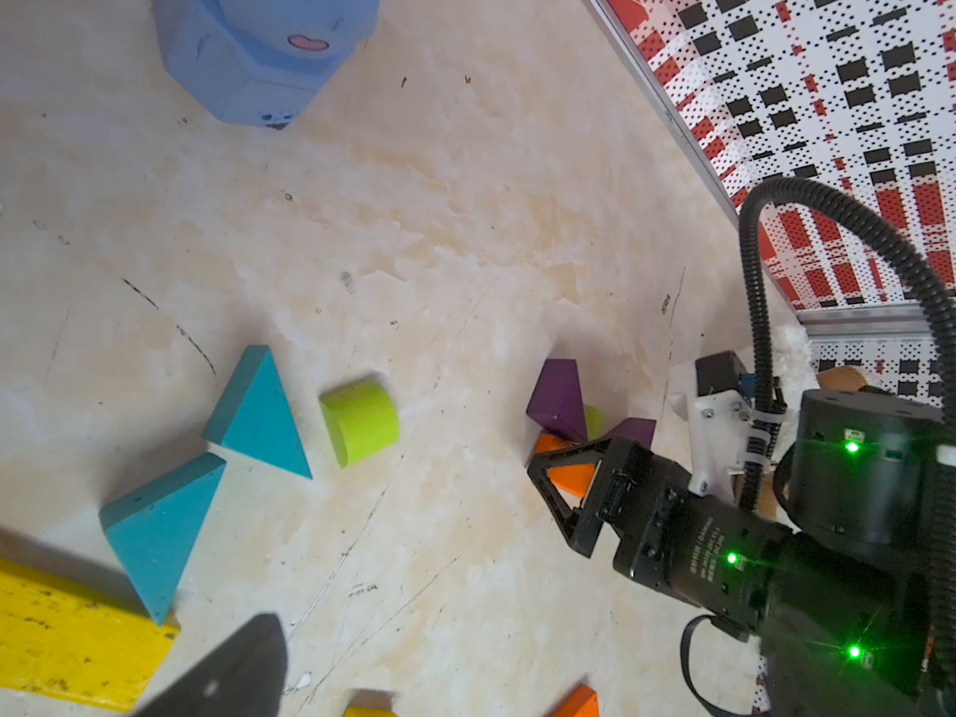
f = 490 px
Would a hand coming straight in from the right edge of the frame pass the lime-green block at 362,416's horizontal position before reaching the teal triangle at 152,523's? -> Yes.
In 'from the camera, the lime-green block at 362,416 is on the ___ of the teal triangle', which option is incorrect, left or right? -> Left.
